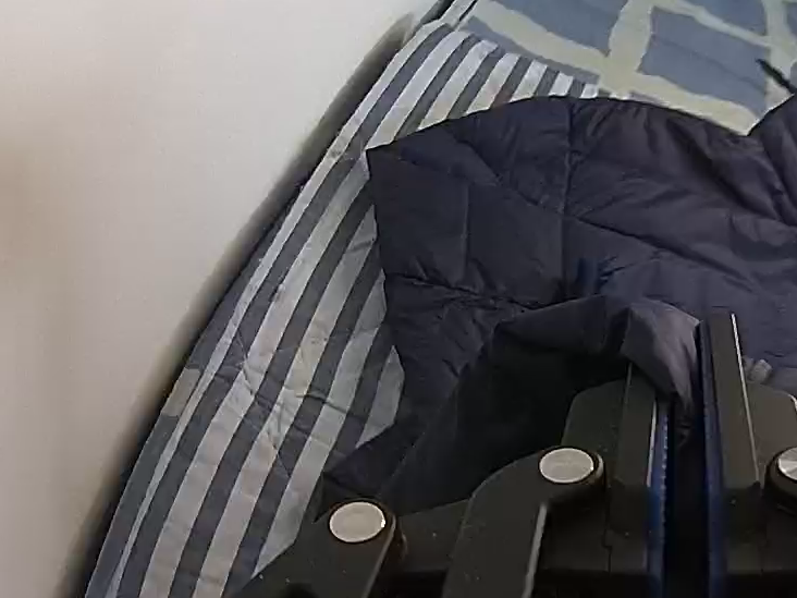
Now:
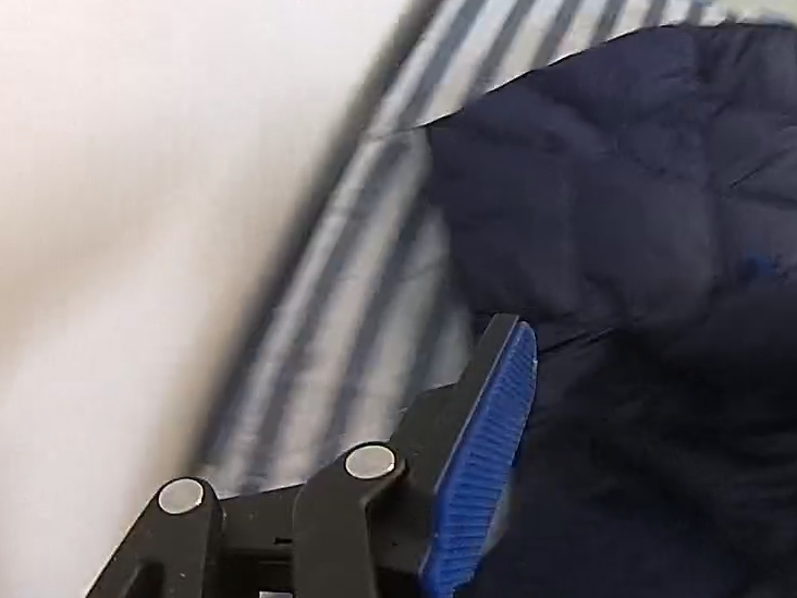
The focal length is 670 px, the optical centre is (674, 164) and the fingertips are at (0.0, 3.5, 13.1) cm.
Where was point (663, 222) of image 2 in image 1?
[530, 233]
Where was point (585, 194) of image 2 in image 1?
[476, 207]
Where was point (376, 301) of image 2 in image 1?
[322, 264]
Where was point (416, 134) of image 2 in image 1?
[361, 155]
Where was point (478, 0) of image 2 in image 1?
[413, 65]
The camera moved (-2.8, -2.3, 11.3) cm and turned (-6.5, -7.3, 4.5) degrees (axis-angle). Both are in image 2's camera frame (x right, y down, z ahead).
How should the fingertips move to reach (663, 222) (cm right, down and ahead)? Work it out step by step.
Match in image 1: (530, 233)
Lens distortion: small
With the camera's turn undone = (530, 233) rotated by (6.5, 7.3, -4.5) degrees = (621, 164)
Disparity in y = 164 - 222 = -58 px
Pixels from centre = 164 - 164 = 0 px
Depth = (focal length · move down - pixels from centre · move ahead) / disparity = (670 · (-2.3) - 0 · 11.3) / (-58) = (-1541 - 0) / (-58) = -1541 / (-58) = 26.6 cm
Right of the camera = (x - centre x) · depth / focal length = (663 - 674) · 26.6 / 670 = -0.4 cm
Down from the camera = (y - centre y) · depth / focal length = (222 - 164) · 26.6 / 670 = 2.3 cm
Offset = (right, down, depth) - fingertips = (-0.4, 2.3, 26.6) - (0.0, 3.5, 13.1) = (-0.4, -1.2, 13.5) cm
Would the fingertips close on that exact spot? no
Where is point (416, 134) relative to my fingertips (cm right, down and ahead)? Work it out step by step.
Match in image 1: (361, 155)
Lens distortion: too large to triangulate
Estimated depth ≈ 27.0 cm
Right of the camera ≈ -11.0 cm
Down from the camera ≈ -1.3 cm
Offset = (right, down, depth) - fingertips = (-11.0, -1.3, 27.0) - (0.0, 3.5, 13.1) = (-11.0, -4.8, 13.9) cm
Would the fingertips close on that exact spot? no
